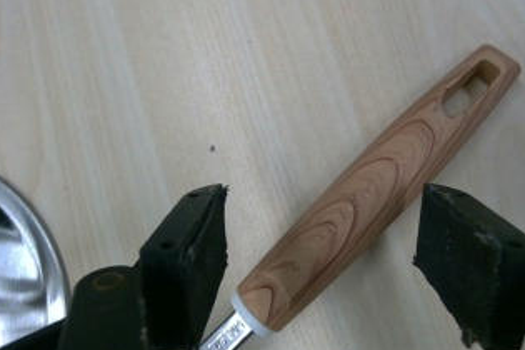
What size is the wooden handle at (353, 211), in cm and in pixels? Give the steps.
Real size ≈ 12.4 cm
Edges: (254, 316), (502, 55)
Size in pixels = √((502 - 254)² + (316 - 55)²) = 360 px
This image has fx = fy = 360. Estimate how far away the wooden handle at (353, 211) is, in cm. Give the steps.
Distance = focal length · real size / size in pixels = 360 · 12.4 / 360 = 12.4 cm
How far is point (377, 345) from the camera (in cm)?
13.4
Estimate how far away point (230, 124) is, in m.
0.151
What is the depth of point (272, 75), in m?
0.149
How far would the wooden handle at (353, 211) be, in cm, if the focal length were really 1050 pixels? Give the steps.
Distance = focal length · real size / size in pixels = 1050 · 12.4 / 360 = 36.2 cm
